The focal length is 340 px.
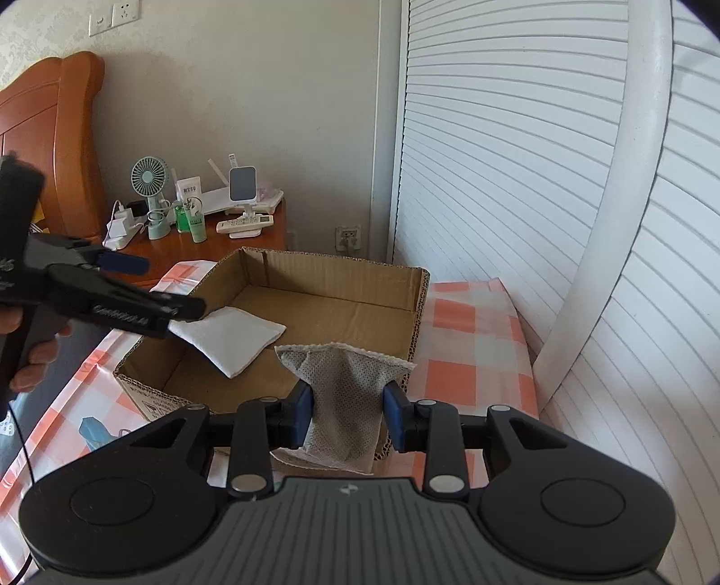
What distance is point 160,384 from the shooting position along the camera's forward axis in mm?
304

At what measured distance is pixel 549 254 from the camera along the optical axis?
370 millimetres

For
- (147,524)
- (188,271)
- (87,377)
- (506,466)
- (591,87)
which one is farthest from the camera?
(188,271)

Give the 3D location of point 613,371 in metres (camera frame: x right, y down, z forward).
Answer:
(0.245, 0.059, 0.241)

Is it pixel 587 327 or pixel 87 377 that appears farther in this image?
pixel 87 377

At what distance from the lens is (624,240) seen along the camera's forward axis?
0.213 meters

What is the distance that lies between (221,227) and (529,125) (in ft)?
2.097

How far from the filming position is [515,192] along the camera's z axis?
16.39 inches

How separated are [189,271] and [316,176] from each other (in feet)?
1.834

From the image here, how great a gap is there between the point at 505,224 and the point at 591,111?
0.765 ft

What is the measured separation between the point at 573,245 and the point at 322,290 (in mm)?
316

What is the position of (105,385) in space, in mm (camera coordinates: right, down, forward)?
(-298, 93, 318)

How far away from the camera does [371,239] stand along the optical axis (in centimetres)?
108.3

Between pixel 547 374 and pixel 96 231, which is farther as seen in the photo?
pixel 96 231

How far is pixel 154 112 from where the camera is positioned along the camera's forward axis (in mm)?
693

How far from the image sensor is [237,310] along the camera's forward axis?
15.28 inches

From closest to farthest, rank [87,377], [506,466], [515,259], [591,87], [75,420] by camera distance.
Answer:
[506,466] → [591,87] → [75,420] → [87,377] → [515,259]

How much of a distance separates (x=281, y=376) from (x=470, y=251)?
416mm

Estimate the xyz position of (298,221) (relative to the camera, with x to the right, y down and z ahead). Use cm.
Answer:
(-16.7, -26.9, 101.5)

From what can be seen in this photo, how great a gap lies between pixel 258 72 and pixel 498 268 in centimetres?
76.7

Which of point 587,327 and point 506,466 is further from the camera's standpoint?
point 587,327

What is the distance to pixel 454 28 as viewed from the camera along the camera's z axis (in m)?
0.442

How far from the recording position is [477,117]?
0.470 meters
